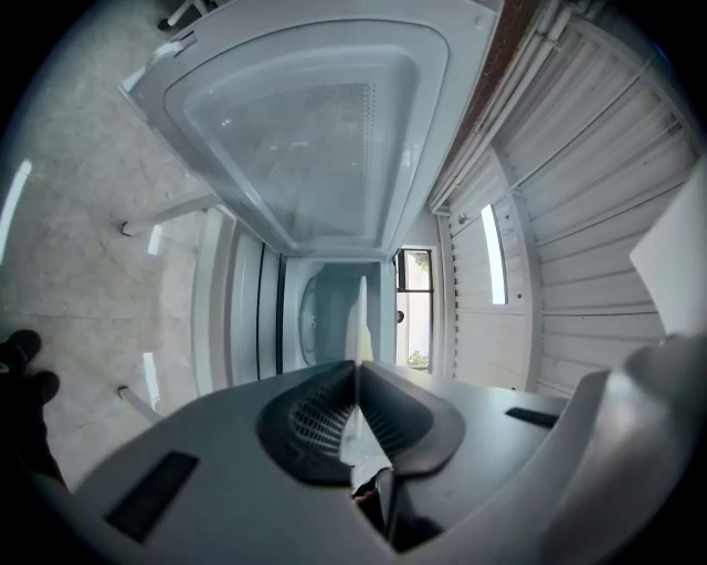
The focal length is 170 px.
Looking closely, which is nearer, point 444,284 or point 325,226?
point 325,226

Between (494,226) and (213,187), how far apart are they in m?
1.929

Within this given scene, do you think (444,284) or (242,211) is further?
(444,284)

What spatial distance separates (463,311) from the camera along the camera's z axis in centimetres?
229.1

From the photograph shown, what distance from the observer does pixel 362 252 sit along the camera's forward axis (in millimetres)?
271

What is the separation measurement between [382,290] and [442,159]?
0.218m

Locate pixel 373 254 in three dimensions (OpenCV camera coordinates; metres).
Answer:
(0.033, -0.044, 0.274)

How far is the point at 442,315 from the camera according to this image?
2.582 m

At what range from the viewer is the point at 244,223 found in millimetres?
185

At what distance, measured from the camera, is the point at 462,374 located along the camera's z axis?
213.2cm

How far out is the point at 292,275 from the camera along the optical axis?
29.6 centimetres

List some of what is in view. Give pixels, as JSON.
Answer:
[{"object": "plate", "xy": [359, 313]}]

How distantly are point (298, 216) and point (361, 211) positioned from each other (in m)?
0.075

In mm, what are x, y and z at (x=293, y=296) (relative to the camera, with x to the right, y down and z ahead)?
(-110, 28, 291)

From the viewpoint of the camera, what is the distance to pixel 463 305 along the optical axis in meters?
2.292

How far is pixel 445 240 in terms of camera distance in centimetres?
264.2

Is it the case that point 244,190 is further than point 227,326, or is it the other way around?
point 227,326

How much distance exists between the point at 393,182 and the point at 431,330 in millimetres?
3109
